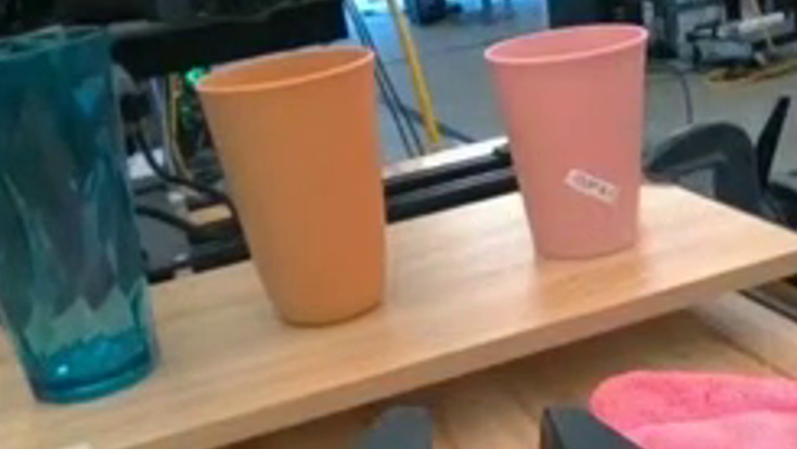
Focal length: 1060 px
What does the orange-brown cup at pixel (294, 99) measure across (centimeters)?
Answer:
roughly 6.9 cm
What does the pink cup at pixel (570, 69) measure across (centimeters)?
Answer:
roughly 6.5 cm
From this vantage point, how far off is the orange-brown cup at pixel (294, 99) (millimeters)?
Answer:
Maybe 469 mm.
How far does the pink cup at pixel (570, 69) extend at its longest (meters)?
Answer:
Around 0.123 m, longest side.
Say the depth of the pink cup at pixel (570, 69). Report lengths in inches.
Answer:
That's 20.0 in.
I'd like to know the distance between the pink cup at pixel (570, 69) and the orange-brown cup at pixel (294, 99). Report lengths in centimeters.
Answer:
~13.7 cm
